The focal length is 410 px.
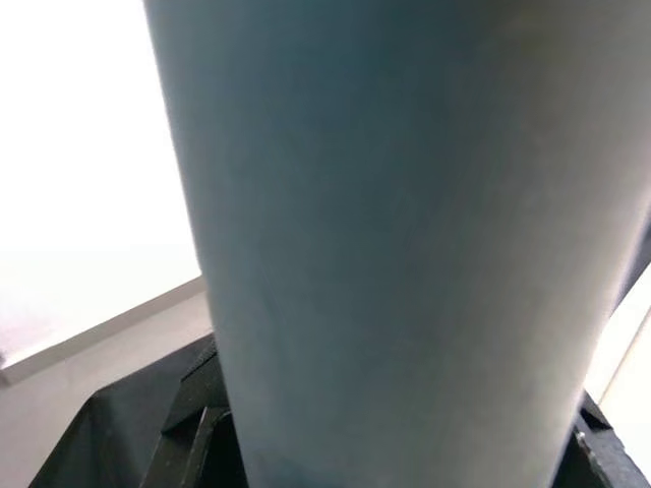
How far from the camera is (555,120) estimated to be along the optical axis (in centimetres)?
4.1

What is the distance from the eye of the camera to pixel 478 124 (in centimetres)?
4.0

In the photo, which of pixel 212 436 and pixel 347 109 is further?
pixel 212 436

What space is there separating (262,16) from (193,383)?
6.1 cm

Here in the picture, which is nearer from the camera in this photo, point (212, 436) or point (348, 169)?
point (348, 169)

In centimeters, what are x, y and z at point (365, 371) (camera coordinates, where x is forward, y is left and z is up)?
(5.3, -0.5, -1.7)

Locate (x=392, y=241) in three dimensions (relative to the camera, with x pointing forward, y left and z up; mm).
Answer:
(45, -8, 0)

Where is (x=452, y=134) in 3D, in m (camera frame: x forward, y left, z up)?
(0.040, -0.013, 0.010)

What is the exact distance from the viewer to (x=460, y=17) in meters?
0.037

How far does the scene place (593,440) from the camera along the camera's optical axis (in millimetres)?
64

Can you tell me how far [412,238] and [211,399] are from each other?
4.6 centimetres

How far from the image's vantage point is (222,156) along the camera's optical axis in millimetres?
47

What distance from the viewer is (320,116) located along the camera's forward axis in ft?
0.135

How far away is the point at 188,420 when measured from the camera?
66 mm

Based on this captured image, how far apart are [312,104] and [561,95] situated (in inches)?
0.96

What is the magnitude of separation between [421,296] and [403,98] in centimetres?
2.2

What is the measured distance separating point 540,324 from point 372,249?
0.080 ft

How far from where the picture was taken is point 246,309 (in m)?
0.055

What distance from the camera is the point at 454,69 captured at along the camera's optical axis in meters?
0.039

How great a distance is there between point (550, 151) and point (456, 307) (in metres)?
0.020

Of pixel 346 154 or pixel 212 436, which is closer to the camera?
pixel 346 154
